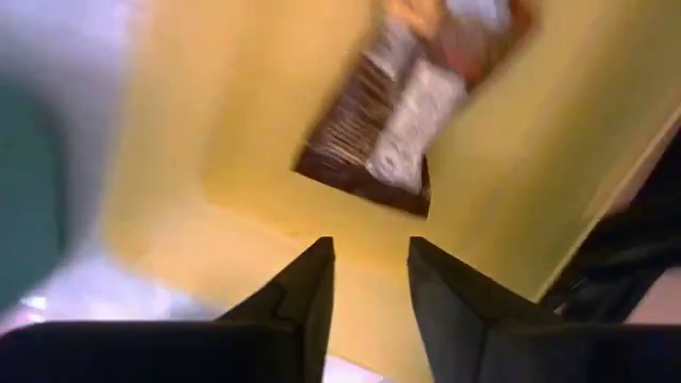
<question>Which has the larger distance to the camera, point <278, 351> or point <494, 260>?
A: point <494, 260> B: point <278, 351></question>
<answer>A</answer>
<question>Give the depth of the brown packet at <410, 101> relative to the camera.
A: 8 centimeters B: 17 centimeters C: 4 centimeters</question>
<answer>B</answer>
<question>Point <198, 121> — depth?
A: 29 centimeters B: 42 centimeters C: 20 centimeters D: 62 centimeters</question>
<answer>C</answer>
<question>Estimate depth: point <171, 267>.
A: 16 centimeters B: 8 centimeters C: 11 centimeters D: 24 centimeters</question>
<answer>D</answer>
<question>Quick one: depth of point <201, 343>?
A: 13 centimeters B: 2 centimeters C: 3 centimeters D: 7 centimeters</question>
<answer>C</answer>
